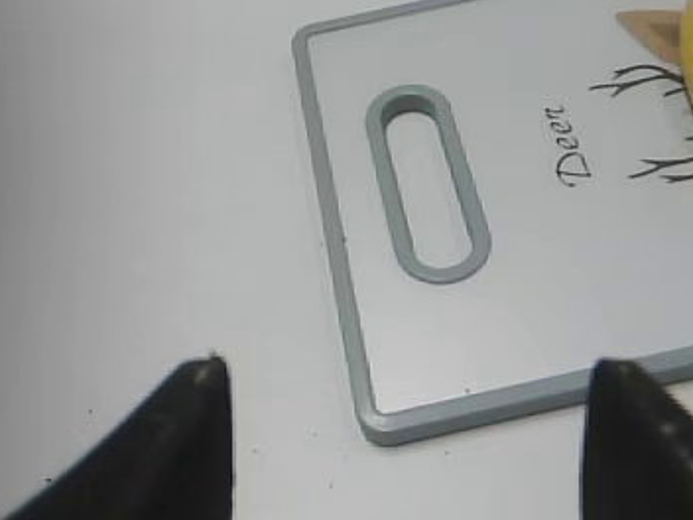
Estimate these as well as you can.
### Give the pixel coordinates of the board.
[540, 325]

